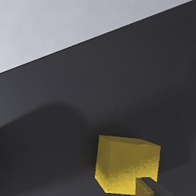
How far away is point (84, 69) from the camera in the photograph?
311 mm

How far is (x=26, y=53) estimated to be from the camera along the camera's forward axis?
3.102 feet

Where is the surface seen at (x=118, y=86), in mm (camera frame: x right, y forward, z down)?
(24, 320, -14)

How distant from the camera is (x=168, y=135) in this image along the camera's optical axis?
0.33m

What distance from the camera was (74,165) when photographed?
30.5 centimetres

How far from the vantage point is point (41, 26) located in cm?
96.2

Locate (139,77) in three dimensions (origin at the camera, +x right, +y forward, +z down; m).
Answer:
(0.051, 0.327, -0.025)

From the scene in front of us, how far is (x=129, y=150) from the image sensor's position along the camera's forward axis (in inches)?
10.40

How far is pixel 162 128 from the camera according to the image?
332 millimetres

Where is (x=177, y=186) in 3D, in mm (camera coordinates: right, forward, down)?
(103, 335, 116)

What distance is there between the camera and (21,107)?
29.2cm

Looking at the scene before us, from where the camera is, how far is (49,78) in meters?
0.30
